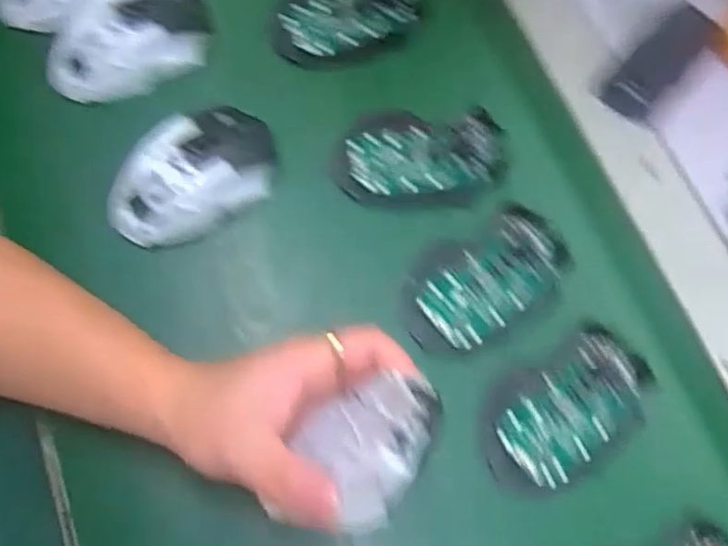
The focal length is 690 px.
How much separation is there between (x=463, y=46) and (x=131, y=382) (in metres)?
0.331

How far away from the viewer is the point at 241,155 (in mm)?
454

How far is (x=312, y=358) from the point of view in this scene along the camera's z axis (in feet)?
1.176

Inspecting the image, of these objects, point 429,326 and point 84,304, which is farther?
point 429,326

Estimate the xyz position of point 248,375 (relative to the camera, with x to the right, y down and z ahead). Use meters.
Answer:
(-0.060, 0.053, 0.357)

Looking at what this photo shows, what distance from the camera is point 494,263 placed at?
45.8cm

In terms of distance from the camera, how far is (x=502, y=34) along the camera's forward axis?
50.5cm

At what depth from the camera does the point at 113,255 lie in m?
0.533

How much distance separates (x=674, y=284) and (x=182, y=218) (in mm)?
331

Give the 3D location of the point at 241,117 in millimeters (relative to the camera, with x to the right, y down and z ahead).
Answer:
(-84, -107, 478)

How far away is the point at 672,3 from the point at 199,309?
0.429 m

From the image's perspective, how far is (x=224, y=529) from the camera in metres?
0.445

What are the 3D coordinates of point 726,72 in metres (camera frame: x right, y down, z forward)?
(0.269, -0.148, 0.522)

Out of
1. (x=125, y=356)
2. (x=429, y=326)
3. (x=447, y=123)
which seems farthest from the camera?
(x=447, y=123)

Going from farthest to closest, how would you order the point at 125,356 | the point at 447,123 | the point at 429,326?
the point at 447,123
the point at 429,326
the point at 125,356

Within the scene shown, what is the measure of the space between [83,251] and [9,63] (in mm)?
145

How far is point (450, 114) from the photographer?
0.495 metres

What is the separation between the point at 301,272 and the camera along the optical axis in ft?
1.772

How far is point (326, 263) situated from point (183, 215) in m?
0.132

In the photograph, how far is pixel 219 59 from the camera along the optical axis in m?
0.505

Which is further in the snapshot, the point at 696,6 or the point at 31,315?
the point at 696,6

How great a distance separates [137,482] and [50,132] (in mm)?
251

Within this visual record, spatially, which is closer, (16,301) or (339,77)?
(16,301)
